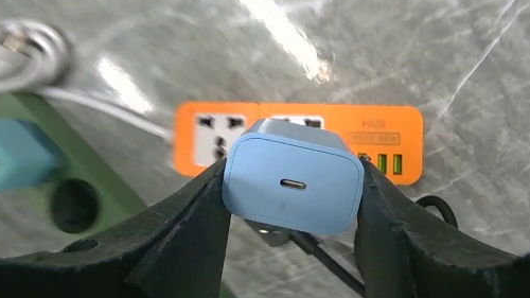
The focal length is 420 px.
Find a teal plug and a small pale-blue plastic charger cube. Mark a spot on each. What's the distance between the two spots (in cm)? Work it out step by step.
Teal plug: at (6, 153), depth ≈ 23.4 cm
Small pale-blue plastic charger cube: at (294, 176), depth ≈ 12.8 cm
Difference in the image plane ≈ 16.6 cm
Depth difference = 23.4 - 12.8 = 10.6 cm
Distance = sqrt(difference in the image plane^2 + depth difference^2) = sqrt(16.6^2 + 10.6^2) = 19.7 cm
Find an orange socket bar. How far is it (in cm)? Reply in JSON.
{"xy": [383, 134], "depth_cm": 25.9}
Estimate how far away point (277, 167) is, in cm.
12.8
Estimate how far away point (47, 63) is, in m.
0.302
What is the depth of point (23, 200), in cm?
31.2
